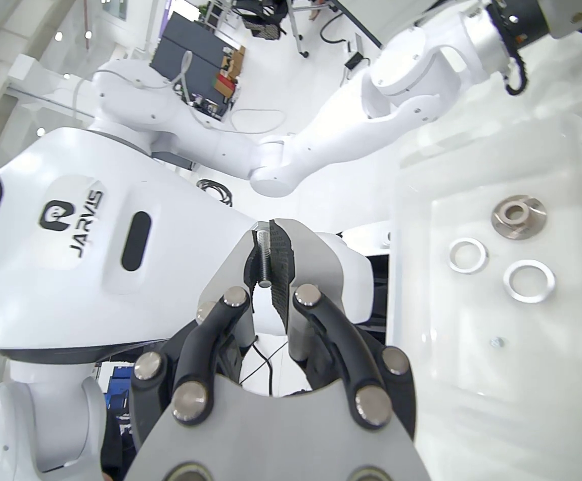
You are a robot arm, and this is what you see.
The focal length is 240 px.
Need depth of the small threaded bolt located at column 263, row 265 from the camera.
The picture puts the small threaded bolt located at column 263, row 265 at a depth of 12.3 cm.
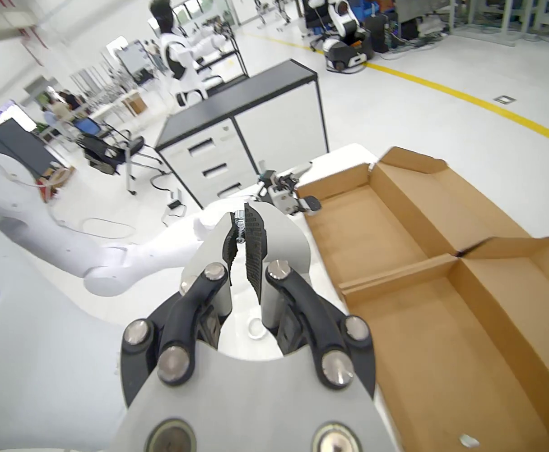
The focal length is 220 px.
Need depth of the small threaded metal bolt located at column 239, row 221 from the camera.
The picture puts the small threaded metal bolt located at column 239, row 221 at a depth of 12.7 cm.
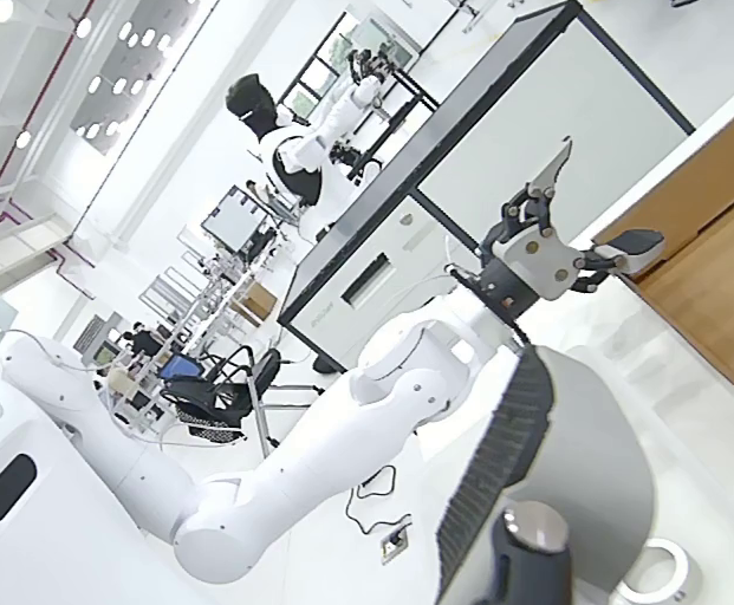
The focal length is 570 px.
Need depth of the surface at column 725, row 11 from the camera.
The picture puts the surface at column 725, row 11 at a depth of 294.7 cm.
